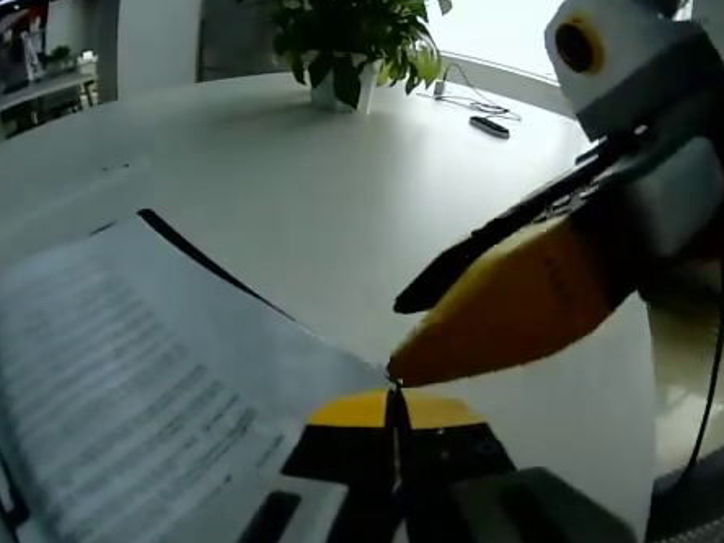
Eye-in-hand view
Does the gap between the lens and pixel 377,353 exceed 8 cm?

yep

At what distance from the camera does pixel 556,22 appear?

10.0 cm

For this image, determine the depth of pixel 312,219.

30.3 cm

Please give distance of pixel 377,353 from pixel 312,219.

15.3 cm

